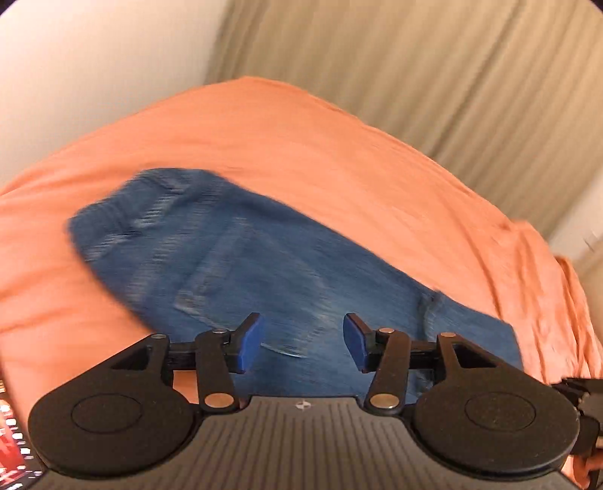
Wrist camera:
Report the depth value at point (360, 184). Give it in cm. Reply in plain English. The range from the camera to point (360, 184) is 51.0 centimetres.
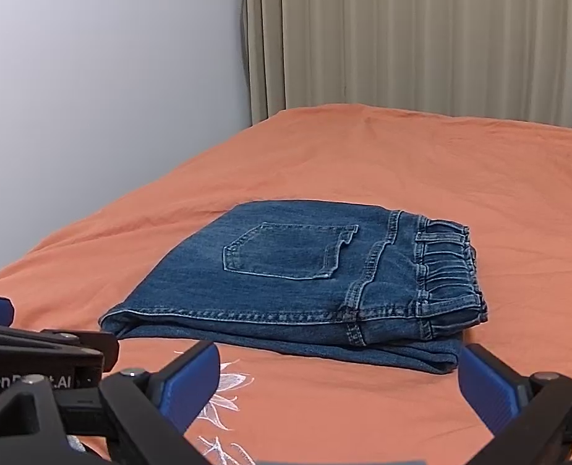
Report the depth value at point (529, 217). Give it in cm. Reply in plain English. The range from the camera to point (529, 217) is 61.5 centimetres.
